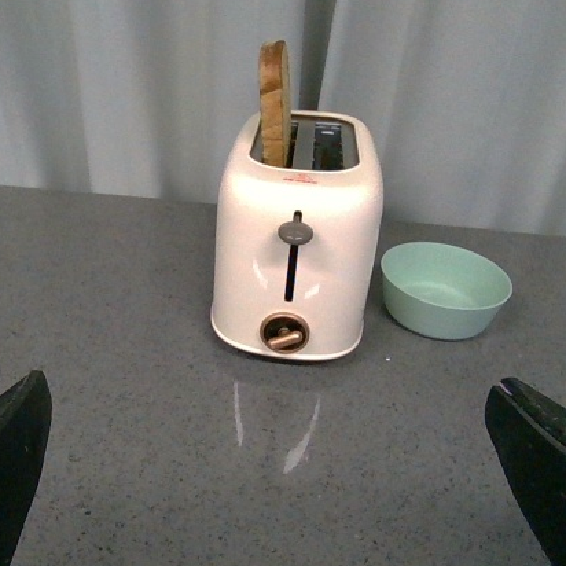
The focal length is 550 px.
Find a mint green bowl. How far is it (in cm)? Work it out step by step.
Pixel: (445, 291)
Endpoints: (383, 271), (499, 310)
Apparent size = sqrt((499 - 383)^2 + (310 - 271)^2) = 122 px
Physical size ≈ 11.5 cm
Distance = focal length * physical size / apparent size = 550 * 11.5 / 122 = 51.8 cm
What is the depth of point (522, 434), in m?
0.090
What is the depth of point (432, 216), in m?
0.715
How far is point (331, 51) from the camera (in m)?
0.609
